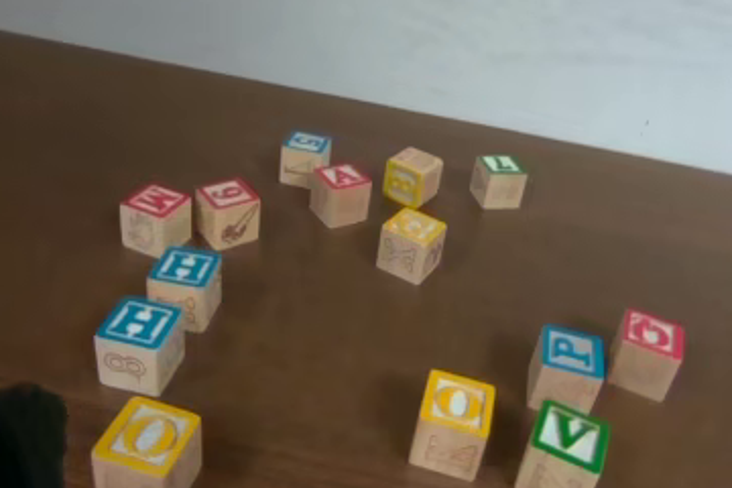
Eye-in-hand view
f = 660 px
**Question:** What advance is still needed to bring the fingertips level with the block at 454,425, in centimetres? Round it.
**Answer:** Around 13 centimetres to go.

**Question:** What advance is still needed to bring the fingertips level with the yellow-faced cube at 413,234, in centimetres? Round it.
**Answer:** Around 27 centimetres to go.

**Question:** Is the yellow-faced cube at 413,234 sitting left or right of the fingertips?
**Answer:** Should be right.

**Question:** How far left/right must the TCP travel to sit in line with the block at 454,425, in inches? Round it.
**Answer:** I'd say 1 inch to the right.

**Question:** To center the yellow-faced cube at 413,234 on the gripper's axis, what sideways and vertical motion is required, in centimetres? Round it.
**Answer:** It's 1 centimetre right and 13 centimetres down.

